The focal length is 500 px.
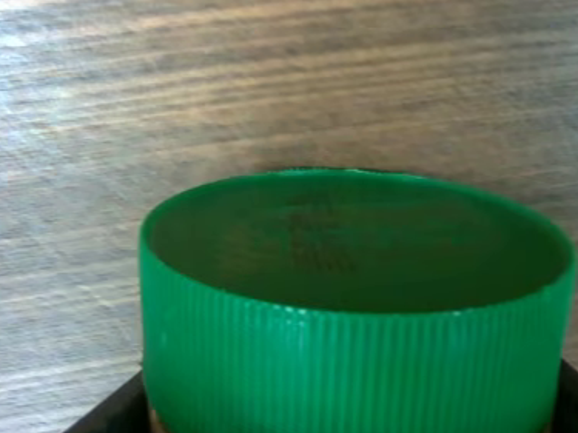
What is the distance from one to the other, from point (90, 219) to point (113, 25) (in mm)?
42

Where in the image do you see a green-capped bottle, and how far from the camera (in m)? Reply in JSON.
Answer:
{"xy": [356, 315], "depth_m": 0.058}

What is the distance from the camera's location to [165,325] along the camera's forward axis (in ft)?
0.237

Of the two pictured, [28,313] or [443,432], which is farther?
[28,313]

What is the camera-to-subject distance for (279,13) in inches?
4.03

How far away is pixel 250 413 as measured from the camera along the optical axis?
6.5cm

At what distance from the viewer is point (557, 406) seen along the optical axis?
0.070 m

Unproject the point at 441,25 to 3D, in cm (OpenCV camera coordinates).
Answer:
(3.2, -4.1, 10.2)

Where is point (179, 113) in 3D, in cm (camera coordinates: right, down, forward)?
(-2.3, -2.2, 11.0)

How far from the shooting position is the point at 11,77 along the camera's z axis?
10.8cm

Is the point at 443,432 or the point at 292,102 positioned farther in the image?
the point at 292,102

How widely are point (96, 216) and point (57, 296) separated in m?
0.022

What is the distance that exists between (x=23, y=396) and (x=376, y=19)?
0.123 m

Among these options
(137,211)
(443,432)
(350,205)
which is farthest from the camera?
(137,211)

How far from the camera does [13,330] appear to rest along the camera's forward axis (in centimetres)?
12.7

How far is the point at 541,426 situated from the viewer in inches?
2.55

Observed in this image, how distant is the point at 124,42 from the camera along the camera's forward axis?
0.105 m
